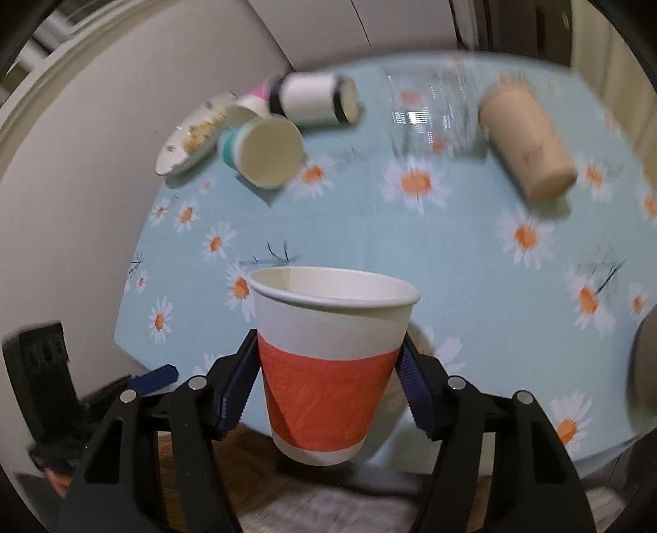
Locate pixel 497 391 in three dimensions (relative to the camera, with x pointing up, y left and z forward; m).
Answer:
(-0.079, -0.115, 0.125)

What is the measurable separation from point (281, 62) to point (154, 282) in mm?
1511

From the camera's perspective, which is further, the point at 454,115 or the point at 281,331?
the point at 454,115

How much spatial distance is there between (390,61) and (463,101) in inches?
9.26

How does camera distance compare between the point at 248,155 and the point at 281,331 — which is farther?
the point at 248,155

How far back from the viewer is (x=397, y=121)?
0.753 ft

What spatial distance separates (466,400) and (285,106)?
300 millimetres

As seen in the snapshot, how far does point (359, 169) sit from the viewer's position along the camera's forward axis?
22.7cm

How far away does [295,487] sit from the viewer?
1.136 feet

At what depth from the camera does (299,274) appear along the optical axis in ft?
0.453

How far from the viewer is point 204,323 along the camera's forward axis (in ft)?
0.783

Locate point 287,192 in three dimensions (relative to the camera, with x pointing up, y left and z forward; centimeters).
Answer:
(8.3, 4.0, 25.1)

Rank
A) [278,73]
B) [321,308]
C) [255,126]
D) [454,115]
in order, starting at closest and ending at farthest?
[321,308] < [454,115] < [255,126] < [278,73]

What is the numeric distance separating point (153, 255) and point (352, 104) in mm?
355

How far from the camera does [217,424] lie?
0.061 meters

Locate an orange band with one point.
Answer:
(329, 369)

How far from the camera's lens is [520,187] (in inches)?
6.25

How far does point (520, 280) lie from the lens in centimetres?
14.2
